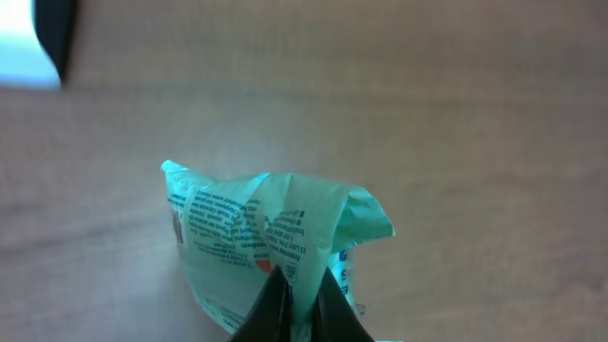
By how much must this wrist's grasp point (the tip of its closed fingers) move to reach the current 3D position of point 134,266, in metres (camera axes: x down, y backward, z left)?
(0.034, -0.122, 0.118)

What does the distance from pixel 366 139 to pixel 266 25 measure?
0.14 m

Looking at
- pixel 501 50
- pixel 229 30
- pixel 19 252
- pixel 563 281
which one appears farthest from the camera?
pixel 501 50

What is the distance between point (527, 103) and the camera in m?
0.34

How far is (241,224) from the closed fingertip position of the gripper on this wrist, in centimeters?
2.6

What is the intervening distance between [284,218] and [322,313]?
2.7 centimetres

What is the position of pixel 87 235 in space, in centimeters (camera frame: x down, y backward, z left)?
(4.6, -21.4, 15.0)

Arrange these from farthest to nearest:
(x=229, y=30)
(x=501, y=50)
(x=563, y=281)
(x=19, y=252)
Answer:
(x=501, y=50)
(x=563, y=281)
(x=229, y=30)
(x=19, y=252)

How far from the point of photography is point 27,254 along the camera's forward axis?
0.667 feet

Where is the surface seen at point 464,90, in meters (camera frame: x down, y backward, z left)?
(-0.084, -0.325, -0.173)

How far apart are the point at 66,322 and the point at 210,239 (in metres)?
0.17

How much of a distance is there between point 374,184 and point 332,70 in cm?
11.4

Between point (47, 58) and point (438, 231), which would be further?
point (438, 231)

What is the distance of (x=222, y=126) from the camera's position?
254mm

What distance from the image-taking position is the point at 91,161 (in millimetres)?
224

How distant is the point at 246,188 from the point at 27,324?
0.20 metres

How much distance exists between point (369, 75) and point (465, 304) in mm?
229

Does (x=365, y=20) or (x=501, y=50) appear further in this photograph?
(x=501, y=50)

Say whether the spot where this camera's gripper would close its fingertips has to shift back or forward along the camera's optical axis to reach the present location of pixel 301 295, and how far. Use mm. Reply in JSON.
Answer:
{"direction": "back", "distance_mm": 20}

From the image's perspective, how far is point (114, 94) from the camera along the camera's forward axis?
0.24 metres

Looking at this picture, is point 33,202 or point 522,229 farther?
point 522,229

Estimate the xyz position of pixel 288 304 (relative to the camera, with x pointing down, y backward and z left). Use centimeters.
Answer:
(3.3, -7.6, 0.3)

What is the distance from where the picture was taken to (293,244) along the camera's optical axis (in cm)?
7.9

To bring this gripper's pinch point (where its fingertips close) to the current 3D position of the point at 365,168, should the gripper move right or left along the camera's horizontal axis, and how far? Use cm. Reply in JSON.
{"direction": "right", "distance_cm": 5.8}

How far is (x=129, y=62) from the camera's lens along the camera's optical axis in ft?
0.81

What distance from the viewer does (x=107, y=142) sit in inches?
9.05

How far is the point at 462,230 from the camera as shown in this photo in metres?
0.29
